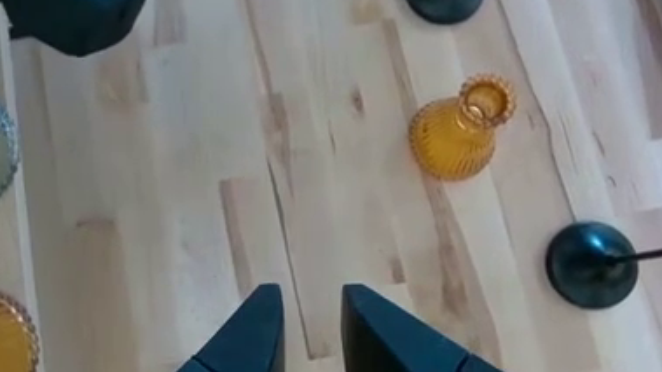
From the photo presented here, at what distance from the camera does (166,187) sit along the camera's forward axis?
0.459m

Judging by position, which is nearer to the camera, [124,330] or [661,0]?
[124,330]

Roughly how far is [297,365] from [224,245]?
111 mm

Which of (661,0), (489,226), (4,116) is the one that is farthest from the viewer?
(661,0)

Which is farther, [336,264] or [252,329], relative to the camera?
[336,264]

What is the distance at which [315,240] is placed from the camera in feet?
1.502

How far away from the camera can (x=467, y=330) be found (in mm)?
449

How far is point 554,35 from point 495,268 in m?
0.208

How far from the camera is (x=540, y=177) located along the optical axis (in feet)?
1.583

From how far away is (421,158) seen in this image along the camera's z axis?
472 mm

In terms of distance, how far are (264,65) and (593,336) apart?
0.341 m

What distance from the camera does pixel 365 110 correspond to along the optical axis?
48.6 cm

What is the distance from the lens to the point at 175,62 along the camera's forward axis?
0.486 m

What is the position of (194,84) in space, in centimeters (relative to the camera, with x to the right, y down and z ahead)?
(-11.7, -8.6, 48.2)

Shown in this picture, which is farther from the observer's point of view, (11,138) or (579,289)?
(579,289)

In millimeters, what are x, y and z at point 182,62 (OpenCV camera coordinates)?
(-129, -107, 486)

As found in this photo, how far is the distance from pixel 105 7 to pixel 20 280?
0.538 ft

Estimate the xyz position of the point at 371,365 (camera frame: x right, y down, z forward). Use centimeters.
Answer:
(0.6, 2.8, 8.7)

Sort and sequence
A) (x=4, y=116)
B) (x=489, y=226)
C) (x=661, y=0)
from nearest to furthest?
(x=4, y=116) < (x=489, y=226) < (x=661, y=0)

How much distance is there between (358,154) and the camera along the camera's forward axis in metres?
0.477

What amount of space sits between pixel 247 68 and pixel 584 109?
28.3 cm

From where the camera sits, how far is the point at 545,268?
46.5 centimetres

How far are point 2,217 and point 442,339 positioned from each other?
0.299 meters
